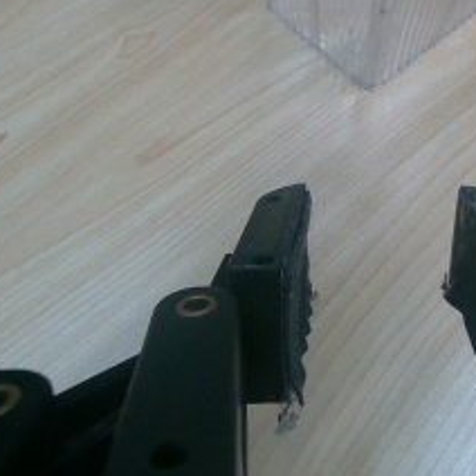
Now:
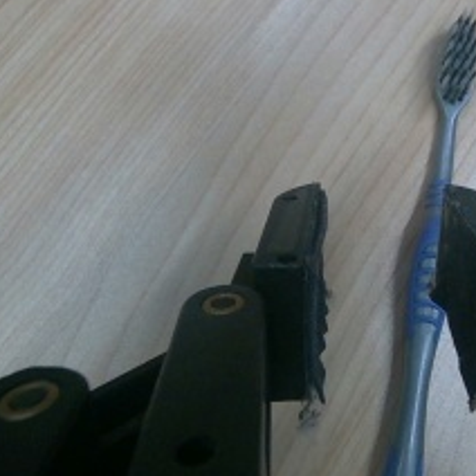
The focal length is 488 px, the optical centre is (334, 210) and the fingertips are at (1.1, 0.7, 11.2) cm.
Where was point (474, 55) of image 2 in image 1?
out of view
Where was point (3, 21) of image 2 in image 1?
[220, 127]
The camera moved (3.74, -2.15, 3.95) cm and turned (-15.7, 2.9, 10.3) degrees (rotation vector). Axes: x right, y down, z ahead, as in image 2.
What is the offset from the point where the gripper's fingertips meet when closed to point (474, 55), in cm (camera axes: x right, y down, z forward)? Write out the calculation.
In image 1: out of view, so can't triangulate
Depth ~ 15.3 cm
Right of the camera = (x - centre x) * depth / focal length = (474 - 334) * 15.3 / 488 = 4.4 cm
Down from the camera = (y - centre y) * depth / focal length = (55 - 210) * 15.3 / 488 = -4.9 cm
Offset = (right, down, depth) - fingertips = (4.4, -4.9, 15.3) - (1.1, 0.7, 11.2) = (3.3, -5.6, 4.1) cm
Between the fingers? no
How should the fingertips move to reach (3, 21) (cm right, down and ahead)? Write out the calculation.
In image 1: (220, 127)
Lens distortion: small
Without the rotation = (220, 127) rotated by (15.7, -2.9, -10.3) degrees = (156, 5)
Parallax in x = 156 - 3 = 153 px
Pixels from centre = 156 - 334 = -178 px
Depth = (focal length * move right - pixels from centre * move ahead) / parallax = (488 * 3.74 - (-178) * 3.95) / 153 = (1825.12 - (-703.1)) / 153 = 2528.22 / 153 = 16.5 cm
Right of the camera ~ -11.3 cm
Down from the camera ~ -6.5 cm
Offset = (right, down, depth) - fingertips = (-11.3, -6.5, 16.5) - (1.1, 0.7, 11.2) = (-12.4, -7.2, 5.3) cm
Between the fingers? no
